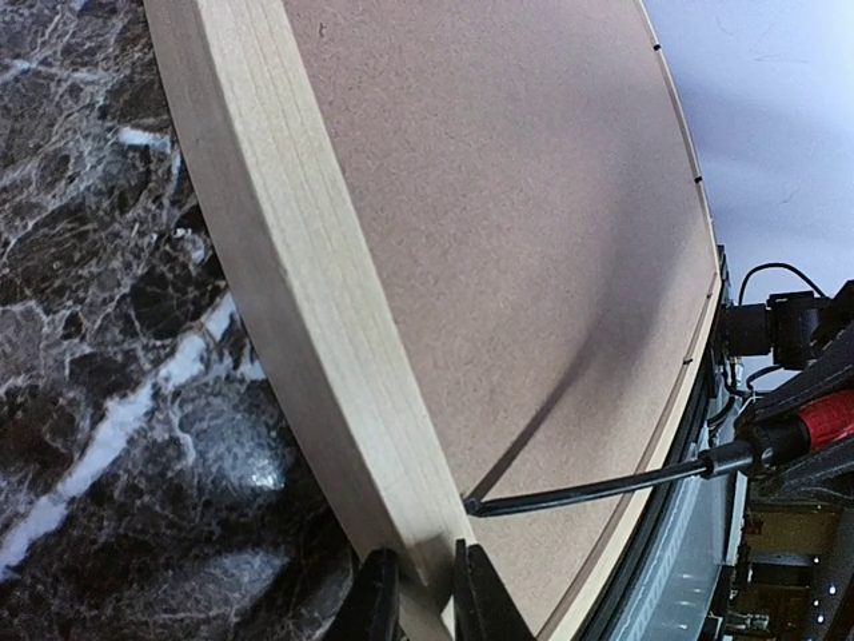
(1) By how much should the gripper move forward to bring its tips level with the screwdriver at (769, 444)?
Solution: 1.9 cm.
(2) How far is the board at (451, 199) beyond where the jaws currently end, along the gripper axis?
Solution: 6.2 cm.
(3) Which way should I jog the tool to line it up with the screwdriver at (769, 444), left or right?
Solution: Right.
